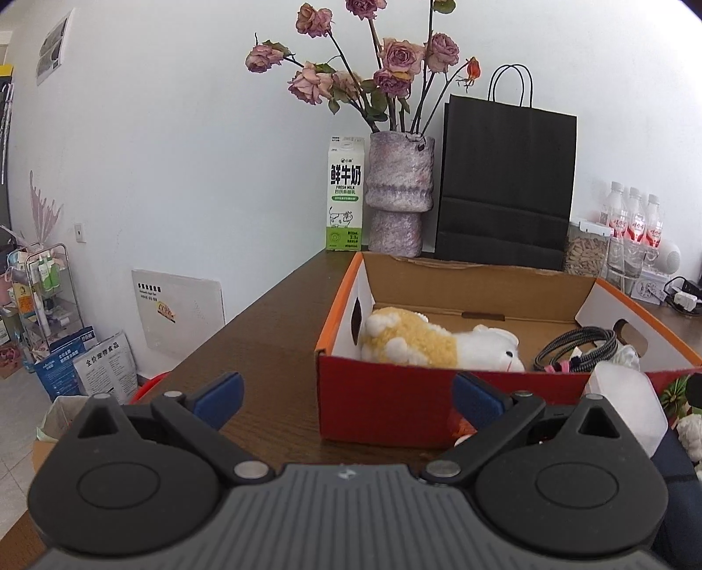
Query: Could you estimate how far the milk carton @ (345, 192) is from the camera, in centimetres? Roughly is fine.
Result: Approximately 63 cm.
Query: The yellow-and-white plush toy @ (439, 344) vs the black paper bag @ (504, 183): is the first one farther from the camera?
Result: no
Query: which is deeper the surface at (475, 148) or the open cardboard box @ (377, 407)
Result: The more distant is the surface at (475, 148).
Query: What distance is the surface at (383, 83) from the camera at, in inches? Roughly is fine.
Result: The depth is 18 in.
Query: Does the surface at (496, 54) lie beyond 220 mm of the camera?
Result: yes
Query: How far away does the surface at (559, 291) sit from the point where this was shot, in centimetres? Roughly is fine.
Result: Roughly 37 cm.
